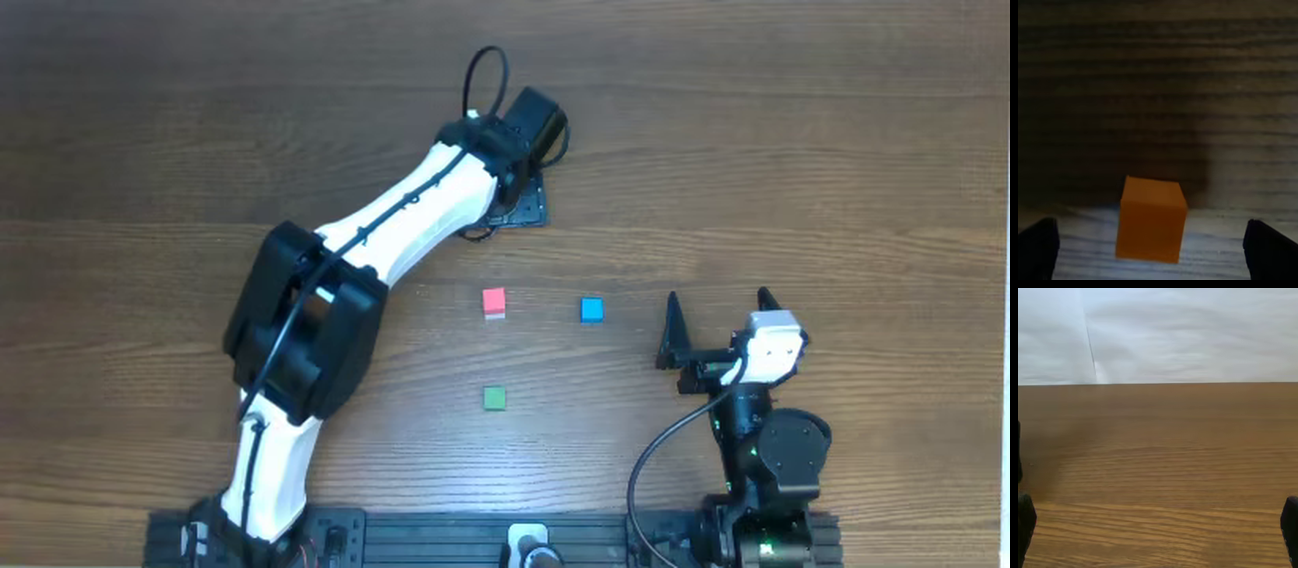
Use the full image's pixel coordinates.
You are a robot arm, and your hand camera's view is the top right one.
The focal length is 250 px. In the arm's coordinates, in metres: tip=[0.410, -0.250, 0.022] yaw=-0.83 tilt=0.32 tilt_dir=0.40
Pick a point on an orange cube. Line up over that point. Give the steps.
Orange cube: at (1150, 220)
Where the gripper would land: (1148, 228)
Error right in the picture ≈ 0.001 m
Error up in the picture ≈ 0.003 m
Picture right, in the arm's axes = (cos(yaw), sin(yaw)) = (cos(-0.83), sin(-0.83)) = (0.675, -0.738)
Picture up, in the arm's axes = (-sin(yaw), cos(yaw)) = (0.738, 0.675)
Move = error right × picture right + error up × picture up = 0.001 × (0.675, -0.738) + 0.003 × (0.738, 0.675) = (0.003, 0.001) m
Target = tip + move = (0.410, -0.250) + (0.003, 0.001) = (0.413, -0.249) m
Length of the move = √(0.003² + 0.001²) = 0.003 m
Already lined up (within 0.02 m)? 0.003 < 0.02, so yes
